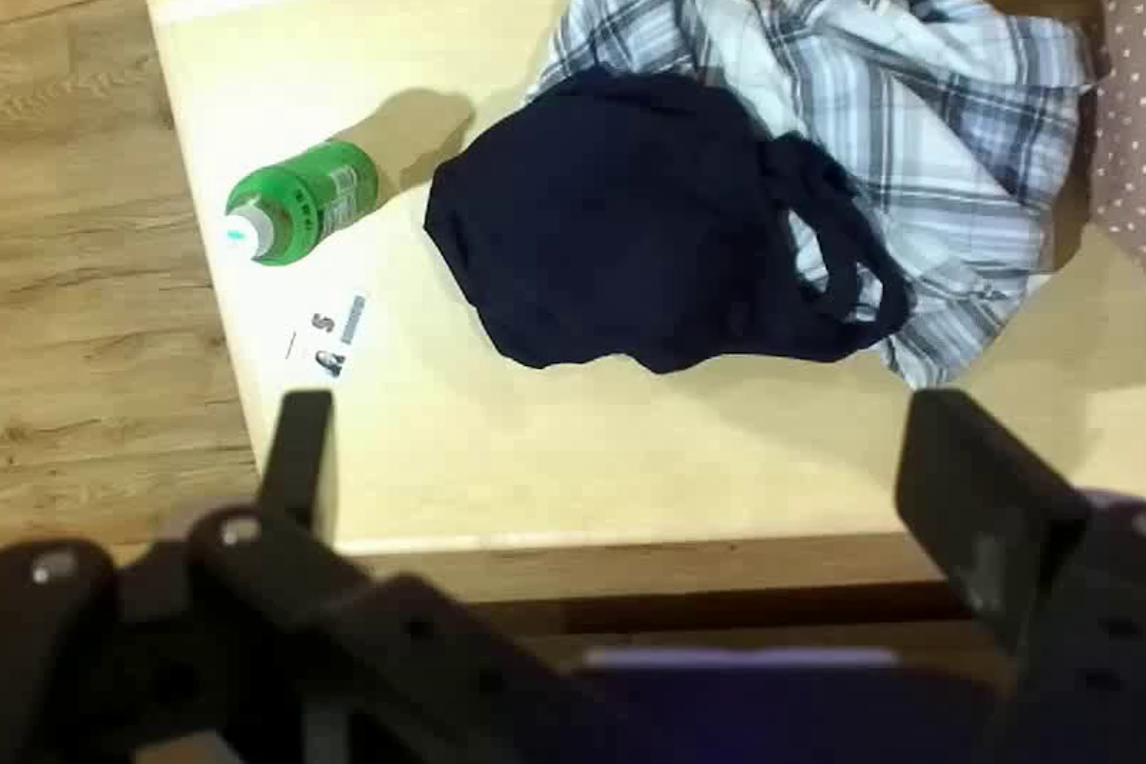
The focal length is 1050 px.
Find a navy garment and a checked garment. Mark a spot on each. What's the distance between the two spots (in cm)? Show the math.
Navy garment: pixel (623, 226), depth ≈ 73.1 cm
Checked garment: pixel (953, 112), depth ≈ 63.7 cm
Gap in the image plane ≈ 19.3 cm
Depth gap = 73.1 - 63.7 = 9.4 cm
Total distance = sqrt(gap in the image plane^2 + depth gap^2) = sqrt(19.3^2 + 9.4^2) = 21.5 cm
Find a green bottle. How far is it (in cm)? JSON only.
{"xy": [308, 198], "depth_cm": 68.7}
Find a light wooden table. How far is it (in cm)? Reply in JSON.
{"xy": [480, 425], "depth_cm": 86.9}
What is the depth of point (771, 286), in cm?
72.1
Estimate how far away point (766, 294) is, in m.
0.724
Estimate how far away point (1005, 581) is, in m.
0.133
